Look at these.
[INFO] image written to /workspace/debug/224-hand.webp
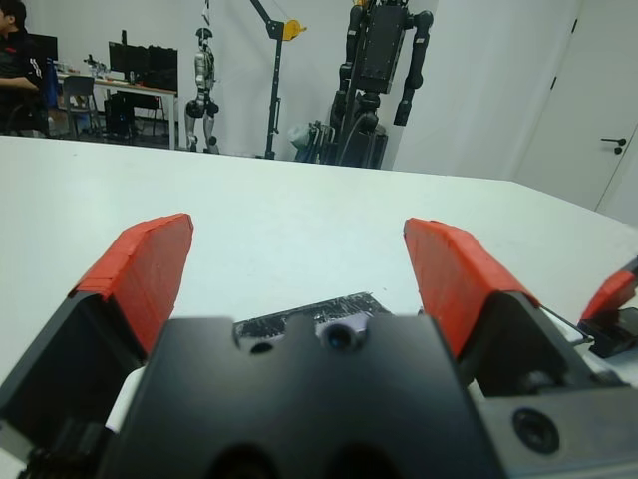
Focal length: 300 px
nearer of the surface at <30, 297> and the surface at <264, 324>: surface at <264, 324>
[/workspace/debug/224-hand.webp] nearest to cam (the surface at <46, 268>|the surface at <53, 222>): surface at <46, 268>
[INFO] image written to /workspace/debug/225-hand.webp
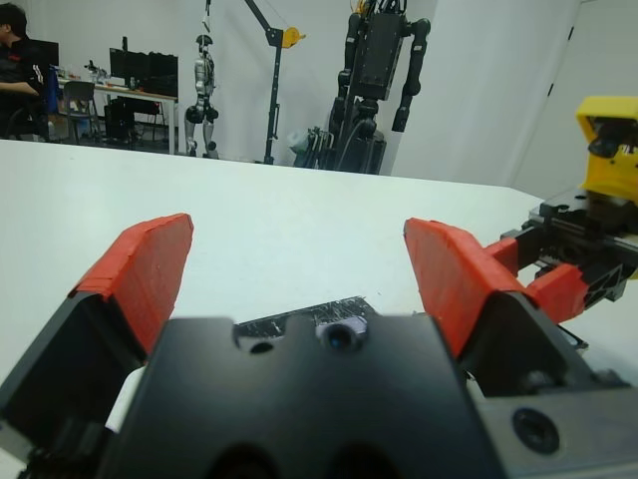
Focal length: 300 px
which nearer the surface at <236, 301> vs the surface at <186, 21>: surface at <236, 301>
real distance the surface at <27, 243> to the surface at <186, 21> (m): 2.770
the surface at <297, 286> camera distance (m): 0.261
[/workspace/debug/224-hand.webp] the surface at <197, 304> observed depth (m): 0.207
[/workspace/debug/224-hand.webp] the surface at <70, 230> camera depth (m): 0.270
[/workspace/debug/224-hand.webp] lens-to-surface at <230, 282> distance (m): 0.241
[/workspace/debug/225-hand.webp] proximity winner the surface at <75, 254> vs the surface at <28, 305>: surface at <28, 305>
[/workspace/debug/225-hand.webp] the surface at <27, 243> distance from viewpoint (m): 0.244
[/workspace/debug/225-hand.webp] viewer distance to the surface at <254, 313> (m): 0.216
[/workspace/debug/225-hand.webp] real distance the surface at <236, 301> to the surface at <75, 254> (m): 0.141
